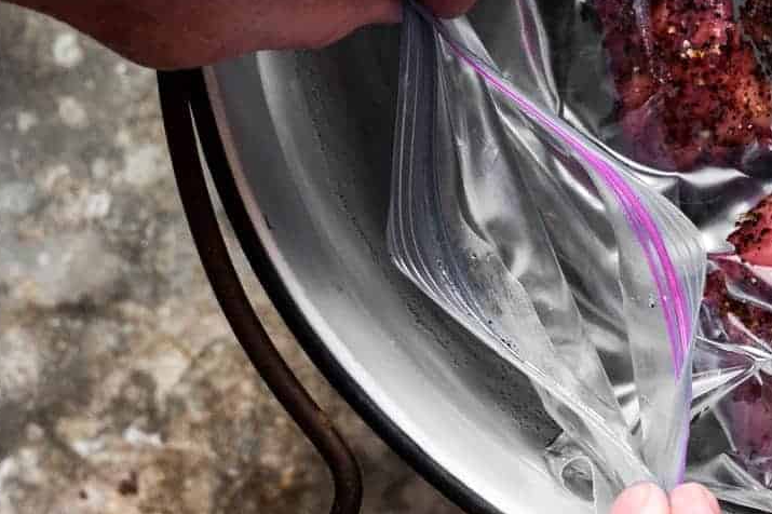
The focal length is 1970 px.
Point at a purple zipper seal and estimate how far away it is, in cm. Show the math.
Position in the image: (626, 204)
Endpoints: (450, 38), (693, 326)
Apparent size = √((693 - 450)² + (326 - 38)²) = 377 px
Real size ≈ 9.9 cm
Distance = focal length × real size / apparent size = 1970 × 9.9 / 377 = 51.7 cm
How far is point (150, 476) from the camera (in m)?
0.66
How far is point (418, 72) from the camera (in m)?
0.51
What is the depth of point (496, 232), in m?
0.54
